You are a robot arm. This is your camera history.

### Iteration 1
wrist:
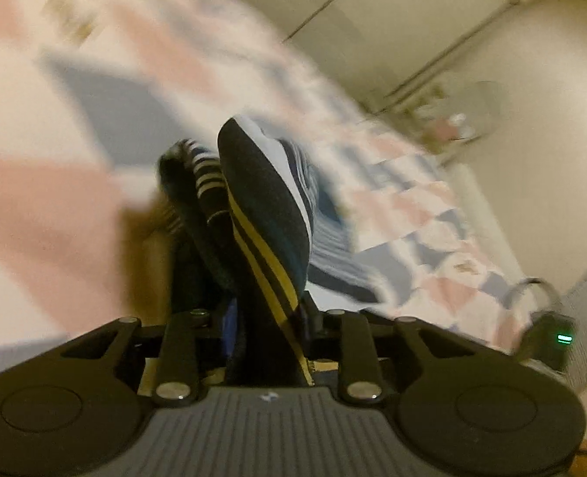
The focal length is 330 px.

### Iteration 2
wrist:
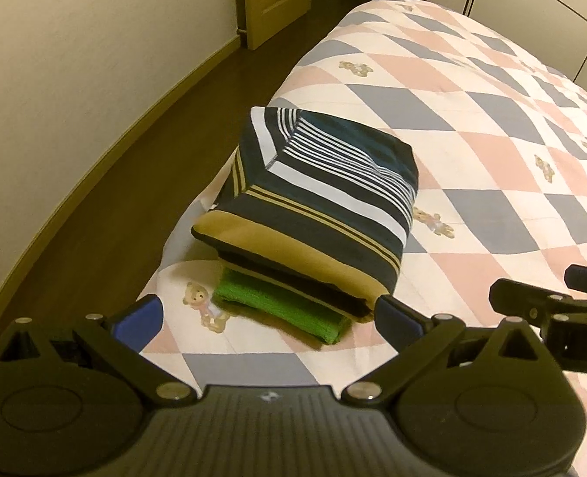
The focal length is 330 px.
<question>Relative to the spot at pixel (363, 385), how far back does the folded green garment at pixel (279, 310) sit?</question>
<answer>~308 millimetres</answer>
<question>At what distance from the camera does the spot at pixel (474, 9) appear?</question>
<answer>~1411 millimetres</answer>
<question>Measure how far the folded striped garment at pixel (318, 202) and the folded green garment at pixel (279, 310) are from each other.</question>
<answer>~133 millimetres</answer>
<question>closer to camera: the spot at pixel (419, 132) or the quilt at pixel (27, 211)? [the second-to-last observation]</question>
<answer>The quilt at pixel (27, 211)</answer>
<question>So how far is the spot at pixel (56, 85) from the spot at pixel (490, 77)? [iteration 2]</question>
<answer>~1316 millimetres</answer>
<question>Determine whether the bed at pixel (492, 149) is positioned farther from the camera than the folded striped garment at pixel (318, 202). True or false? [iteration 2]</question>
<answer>True</answer>
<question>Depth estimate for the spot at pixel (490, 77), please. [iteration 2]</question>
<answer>~669 millimetres</answer>
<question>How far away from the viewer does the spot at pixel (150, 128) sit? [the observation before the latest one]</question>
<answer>~273 millimetres</answer>
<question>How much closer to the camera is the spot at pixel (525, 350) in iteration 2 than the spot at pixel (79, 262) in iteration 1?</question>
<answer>101 millimetres</answer>
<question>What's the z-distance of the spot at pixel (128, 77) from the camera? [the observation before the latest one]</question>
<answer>~268 millimetres</answer>
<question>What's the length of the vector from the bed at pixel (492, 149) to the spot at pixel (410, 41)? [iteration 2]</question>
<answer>~401 millimetres</answer>
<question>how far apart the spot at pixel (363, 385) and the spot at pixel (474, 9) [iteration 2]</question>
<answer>~2279 millimetres</answer>
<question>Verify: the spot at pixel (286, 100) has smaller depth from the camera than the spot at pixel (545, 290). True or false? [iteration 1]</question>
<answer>True</answer>
